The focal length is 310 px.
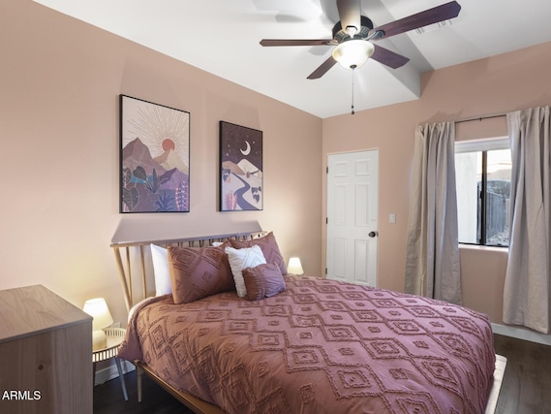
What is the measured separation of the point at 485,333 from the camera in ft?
6.04

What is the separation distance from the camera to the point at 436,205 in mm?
3369

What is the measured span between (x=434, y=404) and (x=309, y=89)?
3.11 meters

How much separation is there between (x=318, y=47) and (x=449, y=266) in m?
2.66

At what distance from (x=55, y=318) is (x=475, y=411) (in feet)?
5.53

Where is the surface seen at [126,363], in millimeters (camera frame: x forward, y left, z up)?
(2506, 1206, -1264)

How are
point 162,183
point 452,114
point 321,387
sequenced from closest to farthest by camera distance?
point 321,387
point 162,183
point 452,114

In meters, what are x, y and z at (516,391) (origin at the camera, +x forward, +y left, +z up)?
(2.20, -1.76, -1.35)

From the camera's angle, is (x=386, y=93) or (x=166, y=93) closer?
(x=166, y=93)

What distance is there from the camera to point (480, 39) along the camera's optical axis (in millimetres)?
2808

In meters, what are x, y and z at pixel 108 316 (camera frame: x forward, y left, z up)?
(2.19, 1.17, -0.77)

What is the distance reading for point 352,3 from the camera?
174 cm

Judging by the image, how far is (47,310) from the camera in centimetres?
99

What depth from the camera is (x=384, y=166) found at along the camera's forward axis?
3930 millimetres

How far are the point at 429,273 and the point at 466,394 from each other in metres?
2.26

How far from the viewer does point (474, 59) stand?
126 inches

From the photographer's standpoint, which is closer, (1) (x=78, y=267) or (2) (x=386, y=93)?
(1) (x=78, y=267)

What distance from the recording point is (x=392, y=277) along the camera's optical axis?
3.88 m

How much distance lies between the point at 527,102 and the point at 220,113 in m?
3.05

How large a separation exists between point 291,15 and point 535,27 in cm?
217

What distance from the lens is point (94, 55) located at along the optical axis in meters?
2.30

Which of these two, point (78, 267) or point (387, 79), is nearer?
point (78, 267)

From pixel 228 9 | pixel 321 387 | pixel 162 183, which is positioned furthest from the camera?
pixel 162 183
